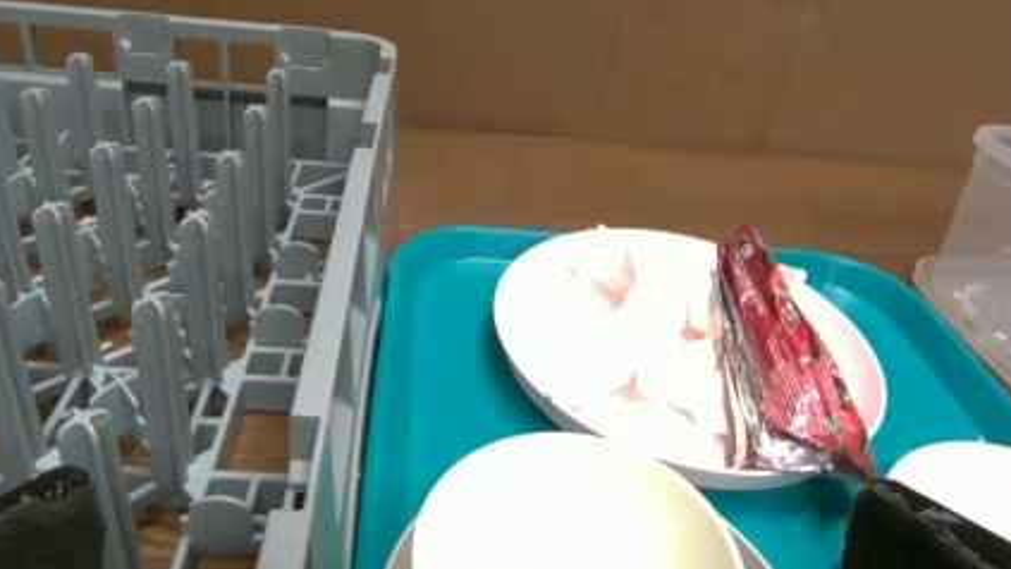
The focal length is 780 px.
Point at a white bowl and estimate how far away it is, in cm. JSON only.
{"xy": [579, 567], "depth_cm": 18.2}
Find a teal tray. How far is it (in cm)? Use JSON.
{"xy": [452, 405], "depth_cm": 34.6}
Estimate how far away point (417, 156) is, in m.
0.568
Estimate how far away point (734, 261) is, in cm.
37.5
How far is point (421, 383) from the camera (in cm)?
35.6
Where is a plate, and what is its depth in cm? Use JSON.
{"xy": [574, 357], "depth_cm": 37.0}
